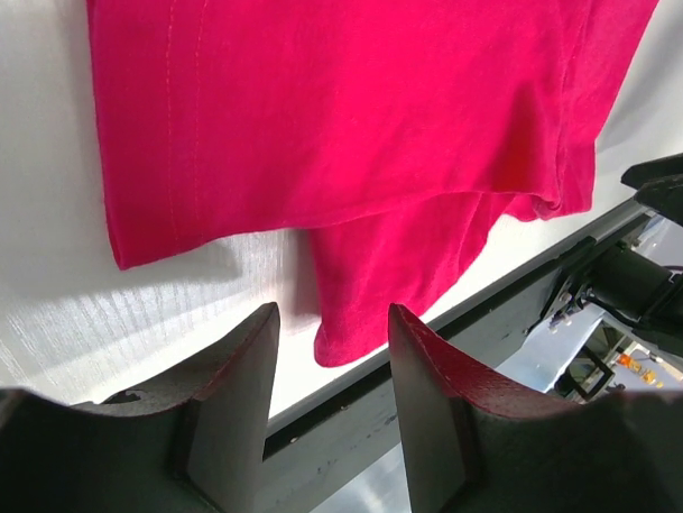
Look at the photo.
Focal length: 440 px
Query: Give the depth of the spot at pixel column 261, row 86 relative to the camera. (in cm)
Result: 10.8
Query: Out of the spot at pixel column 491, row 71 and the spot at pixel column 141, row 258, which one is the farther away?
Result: spot at pixel column 491, row 71
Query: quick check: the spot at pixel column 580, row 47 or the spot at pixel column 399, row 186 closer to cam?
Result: spot at pixel column 399, row 186
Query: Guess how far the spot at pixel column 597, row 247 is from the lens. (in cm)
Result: 45.1
